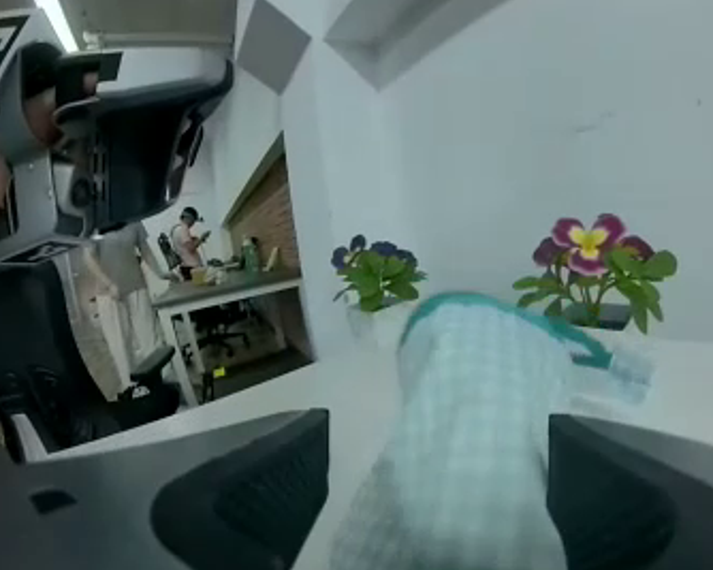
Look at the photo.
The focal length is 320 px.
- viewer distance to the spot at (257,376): 137.5 cm.
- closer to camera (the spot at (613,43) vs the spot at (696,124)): The spot at (696,124).
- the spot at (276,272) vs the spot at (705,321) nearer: The spot at (705,321).
